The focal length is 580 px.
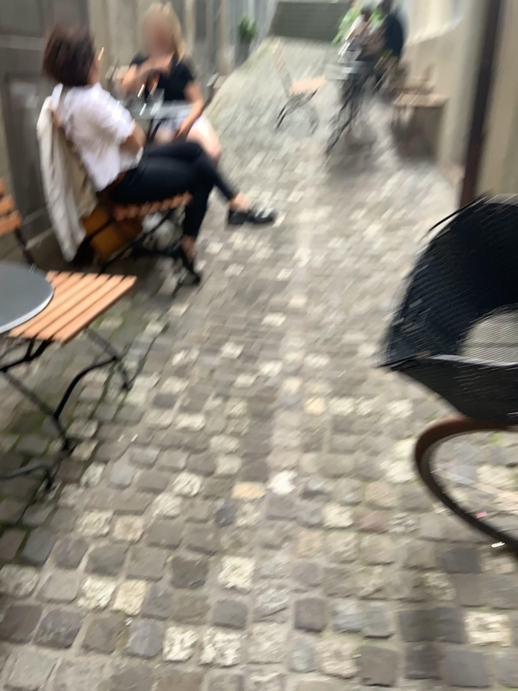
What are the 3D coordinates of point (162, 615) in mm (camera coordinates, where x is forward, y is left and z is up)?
(1474, 245, -707)

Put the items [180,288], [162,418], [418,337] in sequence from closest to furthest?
[418,337]
[162,418]
[180,288]

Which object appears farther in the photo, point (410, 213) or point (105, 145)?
point (410, 213)

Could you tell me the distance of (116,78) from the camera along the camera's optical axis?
3434 millimetres

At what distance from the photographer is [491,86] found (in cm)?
347

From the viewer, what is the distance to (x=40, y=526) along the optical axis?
1695mm

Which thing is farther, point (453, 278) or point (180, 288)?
point (180, 288)

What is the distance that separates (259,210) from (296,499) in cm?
171

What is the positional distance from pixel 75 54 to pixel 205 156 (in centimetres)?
76

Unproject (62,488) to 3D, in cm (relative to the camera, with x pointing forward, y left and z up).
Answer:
(182, 62, -47)

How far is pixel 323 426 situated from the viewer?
7.00 feet

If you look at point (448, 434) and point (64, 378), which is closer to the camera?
point (448, 434)

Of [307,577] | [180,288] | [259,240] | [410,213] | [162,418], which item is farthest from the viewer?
[410,213]

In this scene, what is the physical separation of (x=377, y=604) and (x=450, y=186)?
3716mm

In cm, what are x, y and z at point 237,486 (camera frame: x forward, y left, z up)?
(187, 7, -48)

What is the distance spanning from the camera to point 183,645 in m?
1.41

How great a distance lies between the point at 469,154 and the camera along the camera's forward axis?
3.79 m

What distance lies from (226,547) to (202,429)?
1.73 feet

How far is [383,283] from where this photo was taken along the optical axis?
3186mm

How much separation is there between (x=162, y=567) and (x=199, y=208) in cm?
193

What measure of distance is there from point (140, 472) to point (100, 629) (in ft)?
1.77

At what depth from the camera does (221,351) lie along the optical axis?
2.55m

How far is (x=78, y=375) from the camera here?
2246 millimetres
